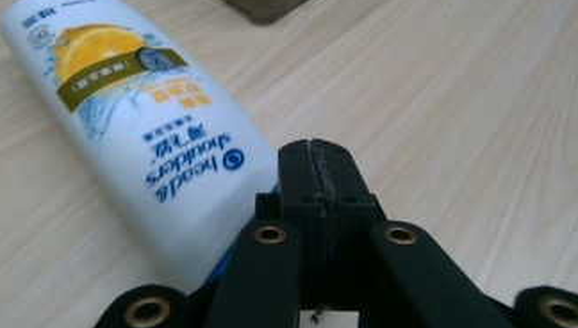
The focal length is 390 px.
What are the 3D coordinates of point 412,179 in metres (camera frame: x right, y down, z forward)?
(0.056, 0.007, 0.178)

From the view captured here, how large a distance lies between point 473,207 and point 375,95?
0.072m

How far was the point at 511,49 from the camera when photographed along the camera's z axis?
23.9 centimetres

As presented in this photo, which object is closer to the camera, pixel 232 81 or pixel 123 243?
pixel 123 243

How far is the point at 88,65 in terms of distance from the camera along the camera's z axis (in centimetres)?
14.0

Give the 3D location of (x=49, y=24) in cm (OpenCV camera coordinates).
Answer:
(-9.7, -5.7, 15.1)

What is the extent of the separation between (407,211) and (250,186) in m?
0.078

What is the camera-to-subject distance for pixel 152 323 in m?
0.055

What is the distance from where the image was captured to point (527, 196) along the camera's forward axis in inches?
7.14

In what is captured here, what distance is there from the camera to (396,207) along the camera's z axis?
6.66 inches

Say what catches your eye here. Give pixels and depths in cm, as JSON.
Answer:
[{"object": "bottle", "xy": [131, 111], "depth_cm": 13.1}]

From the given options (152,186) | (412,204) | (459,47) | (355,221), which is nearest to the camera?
(355,221)

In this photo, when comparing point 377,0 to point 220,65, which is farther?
point 377,0

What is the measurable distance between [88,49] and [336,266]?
0.412ft

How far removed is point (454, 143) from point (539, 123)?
0.180 ft

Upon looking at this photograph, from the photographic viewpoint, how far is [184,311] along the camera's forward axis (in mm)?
57

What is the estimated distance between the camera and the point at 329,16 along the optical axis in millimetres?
232

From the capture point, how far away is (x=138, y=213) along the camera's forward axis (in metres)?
0.126
